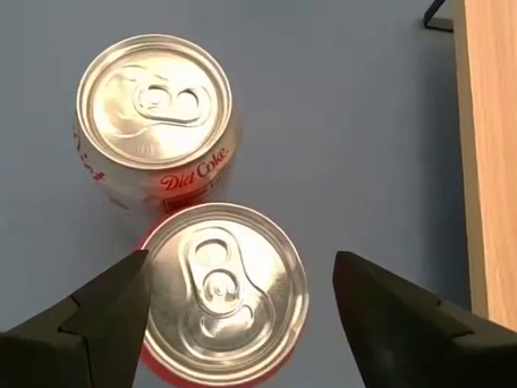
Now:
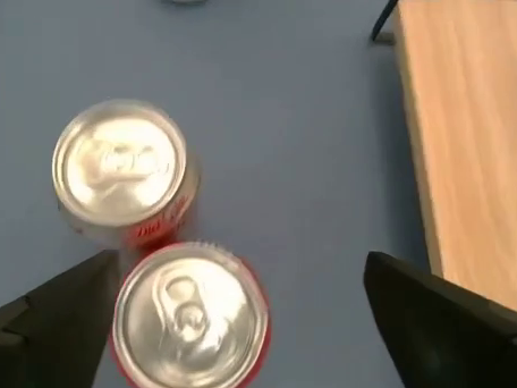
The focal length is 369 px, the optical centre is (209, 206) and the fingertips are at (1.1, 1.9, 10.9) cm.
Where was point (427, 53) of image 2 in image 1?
[489, 42]
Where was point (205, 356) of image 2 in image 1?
[235, 333]
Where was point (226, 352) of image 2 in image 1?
[259, 330]
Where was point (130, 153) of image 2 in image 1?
[168, 92]
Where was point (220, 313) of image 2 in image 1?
[256, 286]
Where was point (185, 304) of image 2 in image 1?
[216, 271]
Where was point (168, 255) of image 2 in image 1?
[201, 213]
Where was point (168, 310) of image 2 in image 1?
[196, 275]
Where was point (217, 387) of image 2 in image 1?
[245, 370]
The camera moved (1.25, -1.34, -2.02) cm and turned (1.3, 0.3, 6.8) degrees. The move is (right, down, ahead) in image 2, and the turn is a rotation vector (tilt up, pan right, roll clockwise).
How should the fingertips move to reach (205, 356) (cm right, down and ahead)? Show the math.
Match in image 1: (235, 333)
Lens distortion: small
Without the rotation = (235, 333) rotated by (-1.3, -0.3, -6.8) degrees = (249, 338)
Disparity in x = 249 - 205 = 44 px
Pixels from centre = 249 - 209 = 40 px
Depth = (focal length * move right - pixels from centre * move ahead) / disparity = (369 * 1.25 - 40 * (-2.02)) / 44 = (461.25 - (-80.8)) / 44 = 542.05 / 44 = 12.3 cm
Right of the camera = (x - centre x) * depth / focal length = (205 - 209) * 12.3 / 369 = -0.1 cm
Down from the camera = (y - centre y) * depth / focal length = (356 - 206) * 12.3 / 369 = 5.0 cm
Offset = (right, down, depth) - fingertips = (-0.1, 5.0, 12.3) - (1.1, 1.9, 10.9) = (-1.2, 3.1, 1.4) cm
Between the fingers? no
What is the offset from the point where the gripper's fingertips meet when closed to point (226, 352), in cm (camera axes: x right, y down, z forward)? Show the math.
Match in image 1: (259, 330)
Lens distortion: small
Without the rotation = (259, 330) rotated by (-1.3, -0.3, -6.8) degrees = (272, 333)
Disparity in x = 272 - 226 = 46 px
Pixels from centre = 272 - 209 = 63 px
Depth = (focal length * move right - pixels from centre * move ahead) / disparity = (369 * 1.25 - 63 * (-2.02)) / 46 = (461.25 - (-127.26)) / 46 = 588.51 / 46 = 12.8 cm
Right of the camera = (x - centre x) * depth / focal length = (226 - 209) * 12.8 / 369 = 0.6 cm
Down from the camera = (y - centre y) * depth / focal length = (352 - 206) * 12.8 / 369 = 5.1 cm
Offset = (right, down, depth) - fingertips = (0.6, 5.1, 12.8) - (1.1, 1.9, 10.9) = (-0.5, 3.2, 1.9) cm
Between the fingers? no
